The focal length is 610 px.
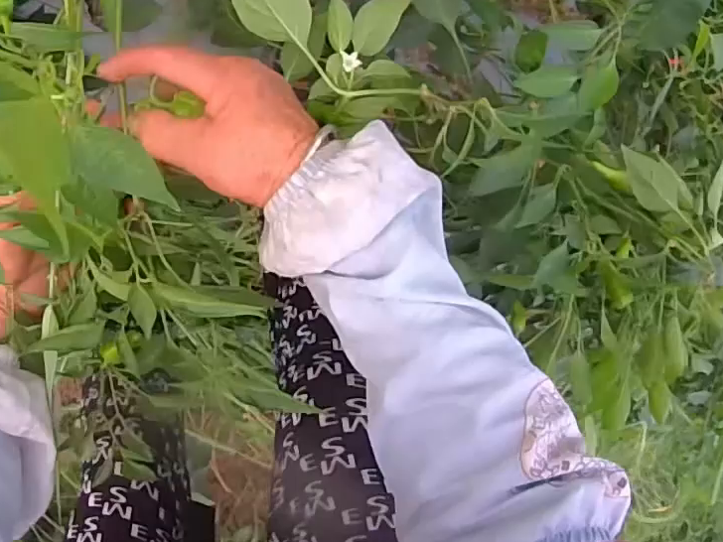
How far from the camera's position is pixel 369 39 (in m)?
0.348

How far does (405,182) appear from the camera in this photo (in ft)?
0.990

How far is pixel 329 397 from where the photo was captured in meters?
0.459

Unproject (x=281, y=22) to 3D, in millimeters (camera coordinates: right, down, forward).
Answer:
(-42, -141, 325)

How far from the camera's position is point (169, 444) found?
0.556 meters

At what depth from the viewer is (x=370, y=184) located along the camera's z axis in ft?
0.941

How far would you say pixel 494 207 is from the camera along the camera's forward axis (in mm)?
450

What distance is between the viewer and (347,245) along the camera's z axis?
29.3 centimetres

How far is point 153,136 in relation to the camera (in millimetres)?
292

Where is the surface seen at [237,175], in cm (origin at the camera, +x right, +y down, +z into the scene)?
(-6.2, -4.8, 29.8)

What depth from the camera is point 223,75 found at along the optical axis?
11.27 inches

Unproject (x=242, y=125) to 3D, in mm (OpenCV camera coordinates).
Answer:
(-58, -72, 292)
